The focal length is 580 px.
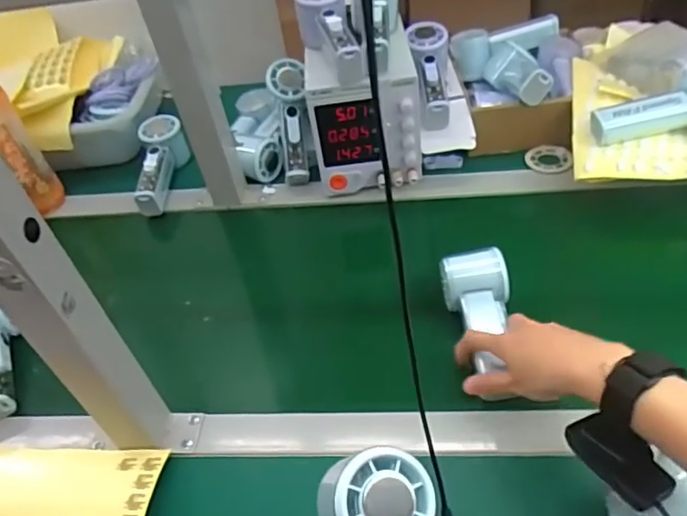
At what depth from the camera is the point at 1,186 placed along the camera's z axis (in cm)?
34.1

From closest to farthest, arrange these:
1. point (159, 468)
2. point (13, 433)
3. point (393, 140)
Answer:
1. point (159, 468)
2. point (13, 433)
3. point (393, 140)

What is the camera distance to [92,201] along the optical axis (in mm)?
876

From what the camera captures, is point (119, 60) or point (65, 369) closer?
point (65, 369)

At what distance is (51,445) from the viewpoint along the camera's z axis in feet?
1.740

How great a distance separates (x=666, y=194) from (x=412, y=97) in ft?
1.187

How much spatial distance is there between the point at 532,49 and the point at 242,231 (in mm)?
494

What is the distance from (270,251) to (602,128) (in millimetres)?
468

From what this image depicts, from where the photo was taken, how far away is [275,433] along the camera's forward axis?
53.7 centimetres

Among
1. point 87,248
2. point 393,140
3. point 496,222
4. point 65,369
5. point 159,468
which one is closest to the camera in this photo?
point 65,369

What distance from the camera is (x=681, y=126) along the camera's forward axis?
631mm

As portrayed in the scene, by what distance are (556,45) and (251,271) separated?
554 mm

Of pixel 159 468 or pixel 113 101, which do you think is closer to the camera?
pixel 159 468

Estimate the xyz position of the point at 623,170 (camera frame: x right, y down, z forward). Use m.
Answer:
(0.302, -0.094, 0.614)

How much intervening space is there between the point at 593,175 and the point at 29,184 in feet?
2.288

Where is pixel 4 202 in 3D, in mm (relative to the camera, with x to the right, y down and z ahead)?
(-196, -32, 343)

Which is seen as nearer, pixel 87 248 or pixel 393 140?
pixel 393 140

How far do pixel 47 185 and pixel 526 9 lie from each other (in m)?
2.379

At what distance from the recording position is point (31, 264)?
362 mm

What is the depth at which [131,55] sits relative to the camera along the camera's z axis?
3.092 ft

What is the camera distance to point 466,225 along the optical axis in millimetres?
830

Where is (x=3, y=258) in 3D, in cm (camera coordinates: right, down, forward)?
(-20.1, 0.0, 35.0)

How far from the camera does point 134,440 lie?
1.625 feet
